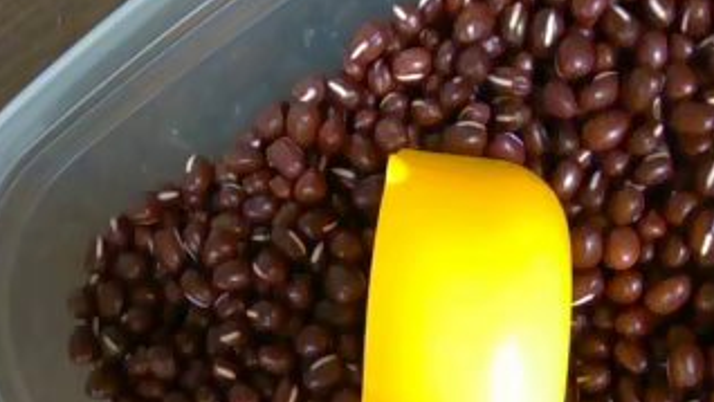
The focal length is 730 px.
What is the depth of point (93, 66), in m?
0.116
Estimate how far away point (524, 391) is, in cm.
10.2
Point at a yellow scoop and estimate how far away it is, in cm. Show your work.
Position in the image: (472, 281)
Edges: (364, 357), (563, 371)
Apparent span = √((563 − 364)² + (371 − 357)²) = 199 px
Physical span ≈ 2.9 cm
Distance from the camera = focal length × physical span ÷ apparent span = 730 × 2.9 ÷ 199 = 10.6 cm
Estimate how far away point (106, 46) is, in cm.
11.5
